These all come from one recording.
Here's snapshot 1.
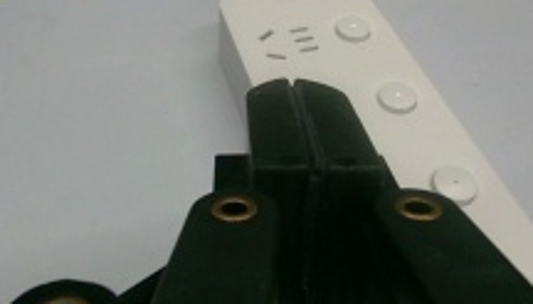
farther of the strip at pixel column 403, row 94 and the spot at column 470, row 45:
spot at column 470, row 45
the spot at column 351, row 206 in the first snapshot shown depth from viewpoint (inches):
3.4
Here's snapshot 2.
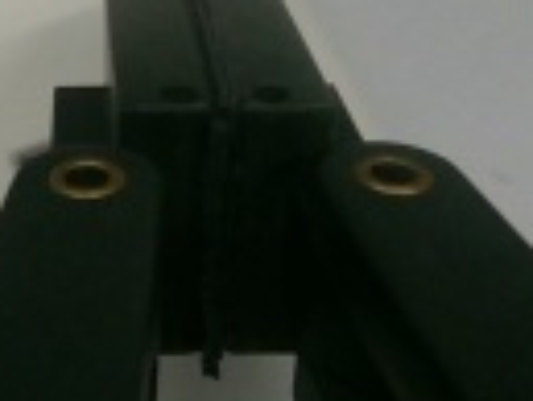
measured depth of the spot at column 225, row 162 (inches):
3.2
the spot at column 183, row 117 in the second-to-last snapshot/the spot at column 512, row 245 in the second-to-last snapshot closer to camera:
spot at column 512, row 245 in the second-to-last snapshot
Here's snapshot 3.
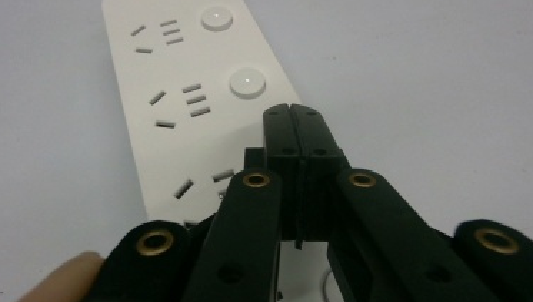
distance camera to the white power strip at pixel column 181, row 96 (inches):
5.2
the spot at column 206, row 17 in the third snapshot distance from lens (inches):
6.0
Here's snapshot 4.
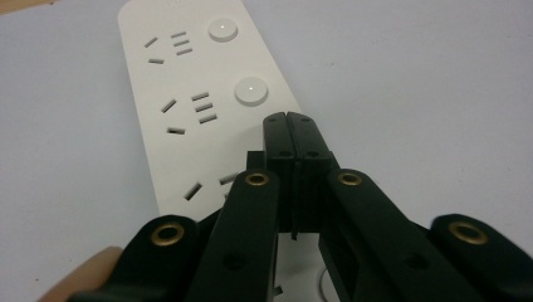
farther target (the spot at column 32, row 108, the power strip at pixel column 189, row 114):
spot at column 32, row 108
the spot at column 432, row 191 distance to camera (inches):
5.3
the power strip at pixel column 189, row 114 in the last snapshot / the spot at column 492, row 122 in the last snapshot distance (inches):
6.4
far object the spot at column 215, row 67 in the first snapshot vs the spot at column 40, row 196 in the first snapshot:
spot at column 215, row 67 in the first snapshot
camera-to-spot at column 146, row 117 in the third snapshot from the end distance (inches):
3.1
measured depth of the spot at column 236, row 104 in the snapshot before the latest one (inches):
5.1
